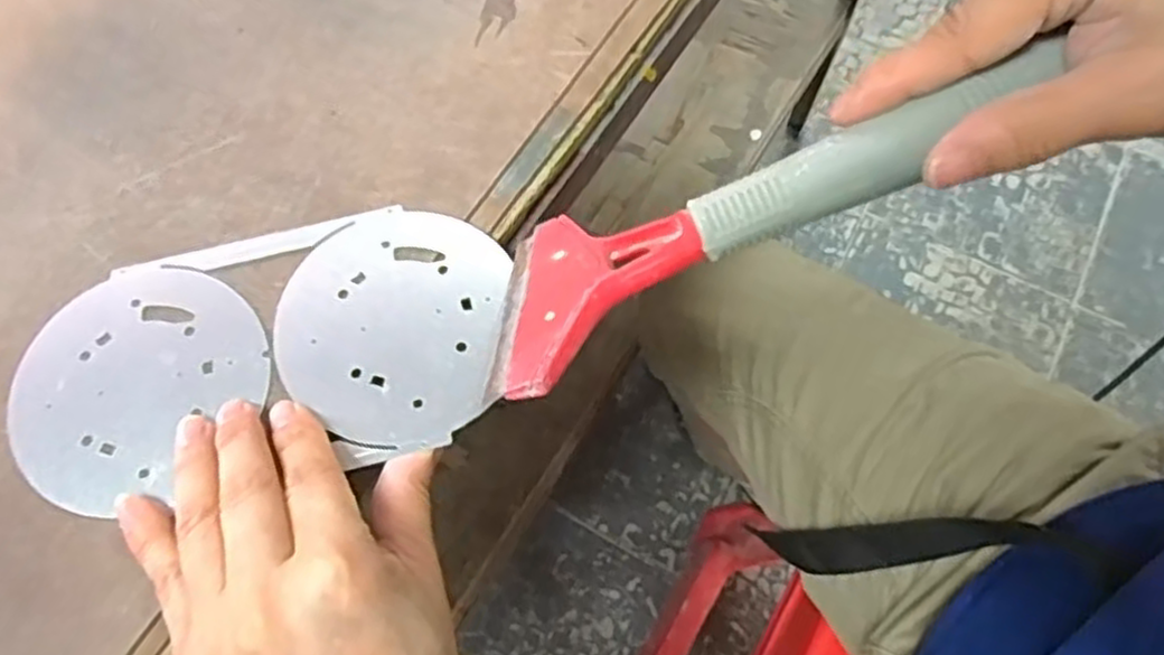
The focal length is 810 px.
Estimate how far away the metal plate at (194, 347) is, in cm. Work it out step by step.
Edge pixels: (5, 417), (507, 309)
Actual size: about 19.4 cm
Apparent size = sqrt((507 - 5)^2 + (417 - 309)^2) = 513 px
Distance from the camera = focal length * actual size / apparent size = 810 * 19.4 / 513 = 30.6 cm
